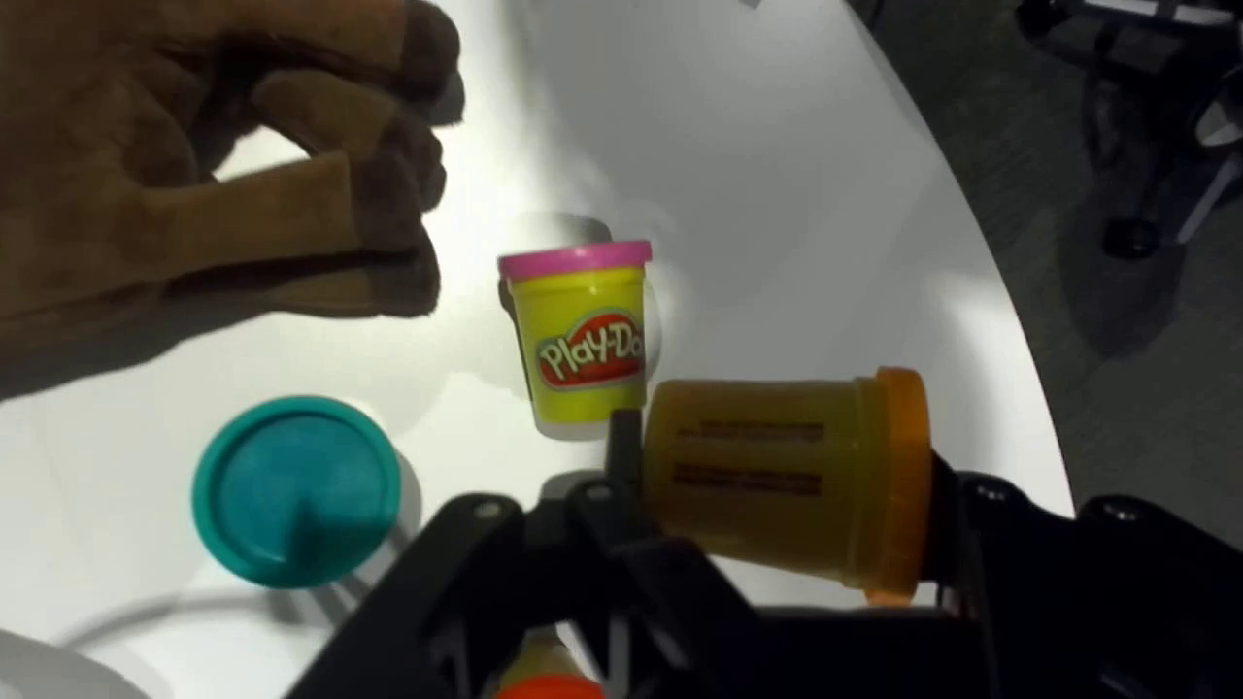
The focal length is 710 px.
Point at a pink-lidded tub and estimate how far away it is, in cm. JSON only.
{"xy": [585, 340], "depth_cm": 21.7}
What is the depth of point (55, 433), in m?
0.221
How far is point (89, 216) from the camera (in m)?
0.175
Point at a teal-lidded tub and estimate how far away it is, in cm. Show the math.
Position in the image: (296, 491)
Edges: (296, 396), (296, 588)
Apparent size = 588 − 396 = 192 px
Physical size ≈ 5.0 cm
Depth = focal length × physical size ÷ apparent size = 710 × 5.0 ÷ 192 = 18.5 cm
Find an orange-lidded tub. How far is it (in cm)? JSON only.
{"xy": [766, 476], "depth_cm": 13.9}
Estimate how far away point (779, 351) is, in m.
0.275
